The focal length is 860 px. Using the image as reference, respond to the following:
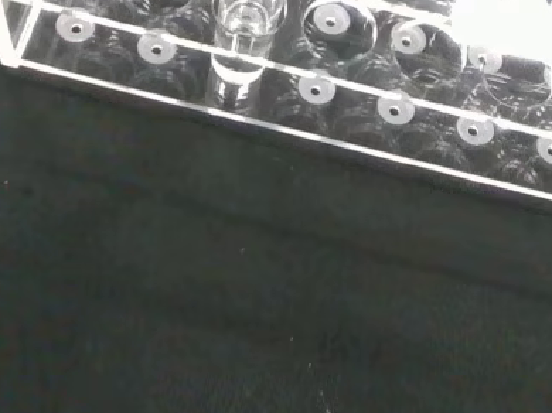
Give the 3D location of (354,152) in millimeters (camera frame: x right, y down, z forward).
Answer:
(23, -16, 252)

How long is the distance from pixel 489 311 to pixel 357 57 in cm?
7.9

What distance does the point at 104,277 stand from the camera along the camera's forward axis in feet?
0.746

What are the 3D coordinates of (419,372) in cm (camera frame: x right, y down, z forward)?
(3.8, 4.4, 23.1)

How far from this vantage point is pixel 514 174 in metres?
0.255

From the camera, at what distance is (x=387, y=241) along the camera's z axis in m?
0.243

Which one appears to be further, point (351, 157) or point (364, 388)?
point (351, 157)

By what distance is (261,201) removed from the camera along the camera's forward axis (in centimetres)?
24.2

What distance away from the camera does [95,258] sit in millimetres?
229

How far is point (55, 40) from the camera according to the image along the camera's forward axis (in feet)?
0.813

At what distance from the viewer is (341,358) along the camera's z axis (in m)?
0.229

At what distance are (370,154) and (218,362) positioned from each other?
2.96 inches

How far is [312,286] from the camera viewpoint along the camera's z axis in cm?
23.5

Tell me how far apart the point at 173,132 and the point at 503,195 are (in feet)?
0.319

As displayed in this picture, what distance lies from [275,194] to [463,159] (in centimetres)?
5.7

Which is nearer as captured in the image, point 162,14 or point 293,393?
point 293,393

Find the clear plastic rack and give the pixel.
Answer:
(459, 137)
